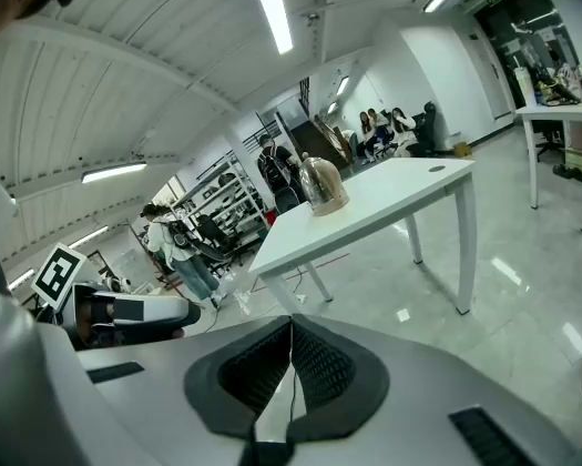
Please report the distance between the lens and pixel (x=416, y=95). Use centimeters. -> Its depth is about 220.8 centimeters.
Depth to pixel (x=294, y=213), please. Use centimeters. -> It's about 93.3 centimeters away.
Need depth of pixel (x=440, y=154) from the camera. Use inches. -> I'd estimate 94.5 inches.
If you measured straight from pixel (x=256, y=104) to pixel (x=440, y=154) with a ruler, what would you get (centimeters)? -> approx 386.6 centimeters
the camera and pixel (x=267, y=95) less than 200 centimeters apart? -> Nope.
